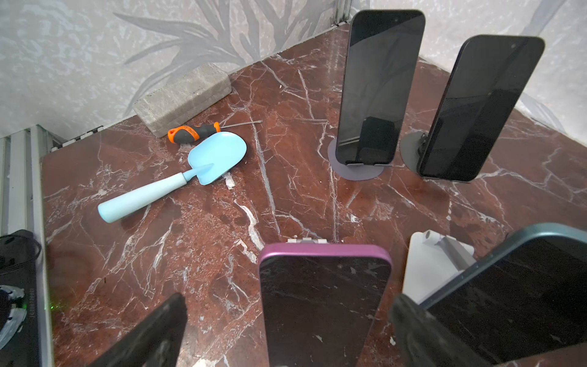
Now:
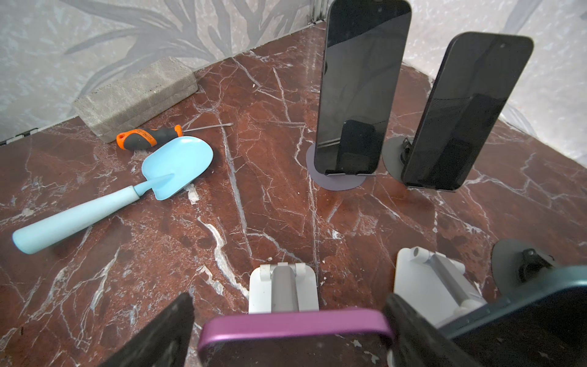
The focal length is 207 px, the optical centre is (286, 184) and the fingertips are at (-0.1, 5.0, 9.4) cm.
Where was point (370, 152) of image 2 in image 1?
[388, 146]
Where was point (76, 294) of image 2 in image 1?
[142, 255]
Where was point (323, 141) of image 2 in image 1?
[345, 138]
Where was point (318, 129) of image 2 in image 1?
[340, 125]
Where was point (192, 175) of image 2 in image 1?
[229, 165]
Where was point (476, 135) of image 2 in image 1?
[492, 131]
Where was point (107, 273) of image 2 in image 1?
[164, 242]
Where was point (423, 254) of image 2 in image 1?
[434, 237]
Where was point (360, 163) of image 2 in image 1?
[378, 155]
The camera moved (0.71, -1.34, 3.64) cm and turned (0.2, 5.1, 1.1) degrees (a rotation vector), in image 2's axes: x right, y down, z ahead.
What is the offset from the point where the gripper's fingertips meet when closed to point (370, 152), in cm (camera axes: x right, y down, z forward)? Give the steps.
In image 1: (388, 146)
Lens distortion: small
With the camera's turn undone = (388, 146) rotated by (-0.2, -5.1, -1.1) degrees = (365, 146)
Shift in y = 146 − 152 = -6 px, too small to triangulate
Estimated depth ≈ 22.2 cm
Right of the camera ≈ 9.1 cm
Down from the camera ≈ -3.3 cm
Offset = (right, down, depth) − fingertips = (9.1, -3.3, 22.2) − (-0.1, 5.0, 9.4) = (9.2, -8.3, 12.8) cm
Is that point where the fingertips would close? no
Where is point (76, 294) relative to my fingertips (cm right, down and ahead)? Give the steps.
In image 1: (142, 255)
Lens distortion: small
With the camera's turn undone = (142, 255) rotated by (-0.2, -5.1, -1.1) degrees = (114, 264)
Shift in x = 114 − 76 = 38 px
Pixels from centre = 114 − 286 = -172 px
Depth = (focal length × move right − pixels from centre × move ahead) / shift = (207 × 0.71 − (-172) × 3.64) / 38 = (146.97 − (-626.08)) / 38 = 773.05 / 38 = 20.3 cm
Right of the camera ≈ -20.6 cm
Down from the camera ≈ 10.0 cm
Offset = (right, down, depth) − fingertips = (-20.6, 10.0, 20.3) − (-0.1, 5.0, 9.4) = (-20.5, 5.0, 10.9) cm
Is that point where the fingertips would close? no
